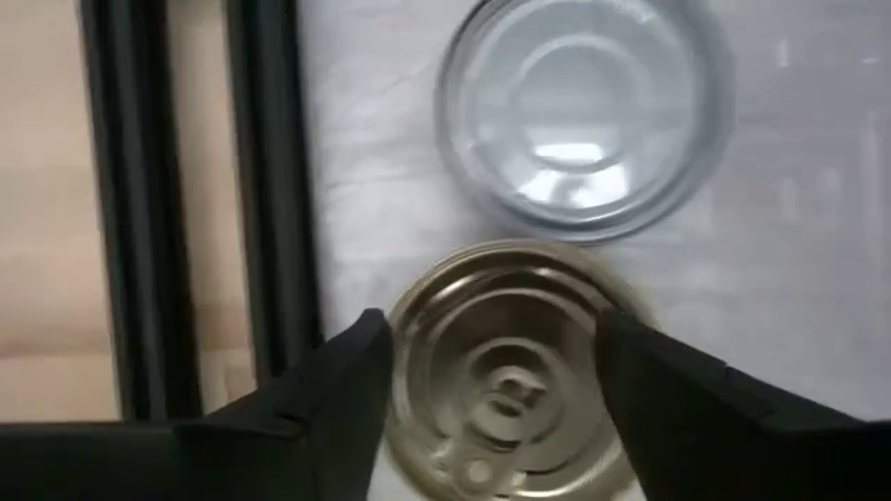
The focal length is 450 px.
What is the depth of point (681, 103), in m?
0.161
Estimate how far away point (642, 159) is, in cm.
16.3
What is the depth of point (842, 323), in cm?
16.0
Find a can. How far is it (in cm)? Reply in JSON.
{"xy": [586, 88], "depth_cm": 16.3}
